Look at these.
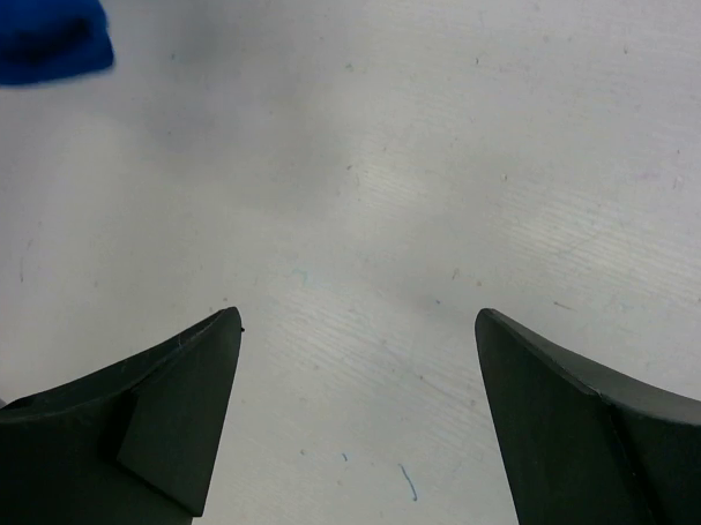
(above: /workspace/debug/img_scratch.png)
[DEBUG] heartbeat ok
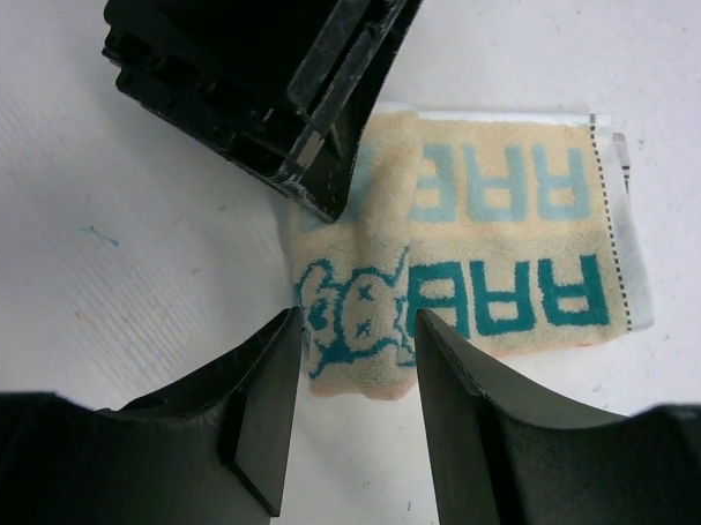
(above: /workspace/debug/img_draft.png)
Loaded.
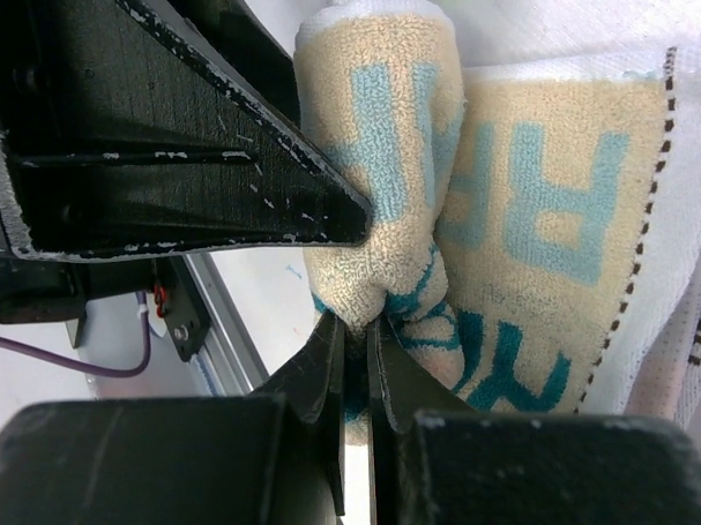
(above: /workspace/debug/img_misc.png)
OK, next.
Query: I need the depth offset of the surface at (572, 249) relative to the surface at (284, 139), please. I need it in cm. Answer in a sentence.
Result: I'd say 2.8 centimeters.
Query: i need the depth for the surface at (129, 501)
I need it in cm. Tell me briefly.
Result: 3.0 centimeters or so.
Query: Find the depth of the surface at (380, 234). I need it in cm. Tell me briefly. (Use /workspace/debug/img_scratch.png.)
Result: 29.6 centimeters.
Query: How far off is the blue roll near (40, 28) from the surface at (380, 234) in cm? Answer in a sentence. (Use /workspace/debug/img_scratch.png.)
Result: I get 21.1 centimeters.
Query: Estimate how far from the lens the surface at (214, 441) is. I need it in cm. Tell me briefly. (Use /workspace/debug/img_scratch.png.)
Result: About 12.4 centimeters from the camera.
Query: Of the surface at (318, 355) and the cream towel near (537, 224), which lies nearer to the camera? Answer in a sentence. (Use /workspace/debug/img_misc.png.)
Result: The surface at (318, 355) is nearer the lens.
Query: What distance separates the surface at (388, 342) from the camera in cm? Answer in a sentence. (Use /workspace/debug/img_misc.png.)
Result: The depth is 11.1 centimeters.
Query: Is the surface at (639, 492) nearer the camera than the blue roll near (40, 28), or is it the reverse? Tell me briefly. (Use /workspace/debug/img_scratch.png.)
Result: Closer: the surface at (639, 492)
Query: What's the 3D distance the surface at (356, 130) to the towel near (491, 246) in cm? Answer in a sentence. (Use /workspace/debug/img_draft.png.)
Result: It comes to 10.3 centimeters.
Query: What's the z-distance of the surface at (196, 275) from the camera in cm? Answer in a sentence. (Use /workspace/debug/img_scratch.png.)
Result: The depth is 35.1 centimeters.
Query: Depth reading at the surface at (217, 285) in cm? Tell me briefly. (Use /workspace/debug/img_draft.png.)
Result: About 21.5 centimeters from the camera.
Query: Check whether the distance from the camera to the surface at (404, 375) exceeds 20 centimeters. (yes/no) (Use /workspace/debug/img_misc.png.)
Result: No
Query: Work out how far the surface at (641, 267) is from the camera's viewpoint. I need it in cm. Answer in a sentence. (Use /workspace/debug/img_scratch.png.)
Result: It's about 23.9 centimeters away.
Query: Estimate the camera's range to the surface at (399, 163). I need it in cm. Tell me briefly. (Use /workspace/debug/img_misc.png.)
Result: About 12.1 centimeters from the camera.
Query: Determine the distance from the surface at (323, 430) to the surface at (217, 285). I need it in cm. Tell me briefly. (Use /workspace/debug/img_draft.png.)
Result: Straight line: 9.3 centimeters.
